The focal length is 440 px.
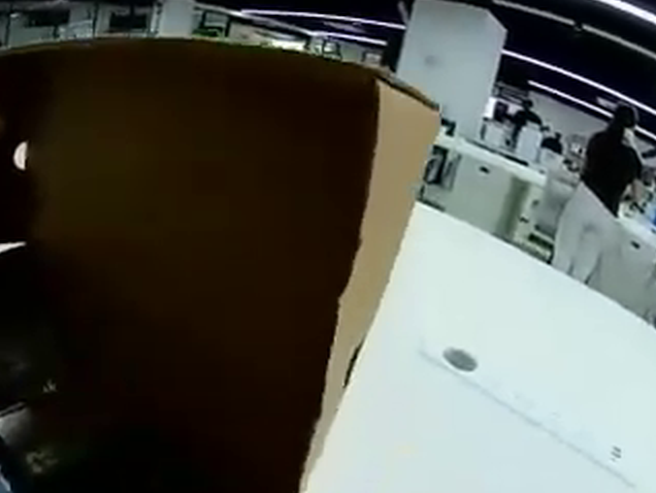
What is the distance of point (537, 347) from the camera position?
1.721ft

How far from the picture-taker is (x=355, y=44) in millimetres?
5990

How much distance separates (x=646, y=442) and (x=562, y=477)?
0.620 feet

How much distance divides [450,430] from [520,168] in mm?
3310

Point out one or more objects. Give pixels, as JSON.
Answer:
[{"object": "lid", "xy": [188, 244]}]

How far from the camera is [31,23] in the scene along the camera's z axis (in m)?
4.56

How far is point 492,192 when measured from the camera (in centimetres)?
296.8

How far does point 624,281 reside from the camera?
2342 millimetres

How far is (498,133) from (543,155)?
2.182 feet

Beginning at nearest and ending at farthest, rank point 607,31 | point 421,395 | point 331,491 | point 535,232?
1. point 331,491
2. point 421,395
3. point 535,232
4. point 607,31

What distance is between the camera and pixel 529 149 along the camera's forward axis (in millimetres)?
4837

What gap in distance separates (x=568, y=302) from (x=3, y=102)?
846 millimetres

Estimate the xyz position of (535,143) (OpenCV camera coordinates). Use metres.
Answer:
(2.525, -1.336, 4.816)

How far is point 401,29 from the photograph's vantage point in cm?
565.7

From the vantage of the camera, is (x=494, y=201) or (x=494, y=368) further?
(x=494, y=201)

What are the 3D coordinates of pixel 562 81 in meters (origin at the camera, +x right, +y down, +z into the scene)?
(3.350, -2.487, 5.303)

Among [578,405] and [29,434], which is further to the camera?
[578,405]

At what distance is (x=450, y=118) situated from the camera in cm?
536.5
